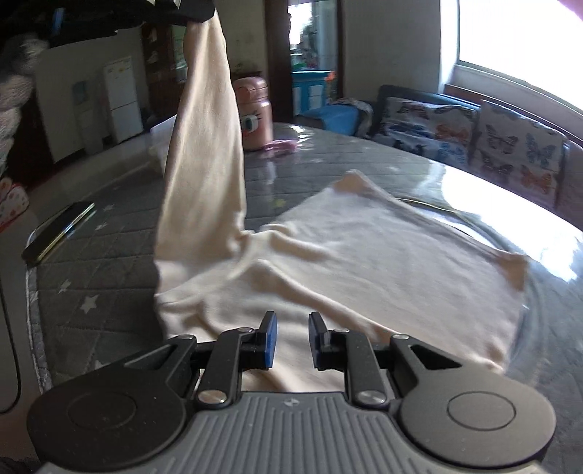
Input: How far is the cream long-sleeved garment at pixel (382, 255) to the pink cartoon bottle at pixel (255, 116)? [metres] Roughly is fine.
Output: Straight line: 0.38m.
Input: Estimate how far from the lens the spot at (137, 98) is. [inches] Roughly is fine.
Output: 138in, roughly.
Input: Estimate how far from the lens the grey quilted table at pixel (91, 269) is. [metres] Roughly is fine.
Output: The grey quilted table at pixel (91, 269) sits about 0.27m away.
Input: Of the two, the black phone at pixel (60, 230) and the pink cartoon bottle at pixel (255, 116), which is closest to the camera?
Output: I'd say the black phone.
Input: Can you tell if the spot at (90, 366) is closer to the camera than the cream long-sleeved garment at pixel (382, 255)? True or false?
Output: true
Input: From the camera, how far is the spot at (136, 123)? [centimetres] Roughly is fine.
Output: About 360cm.
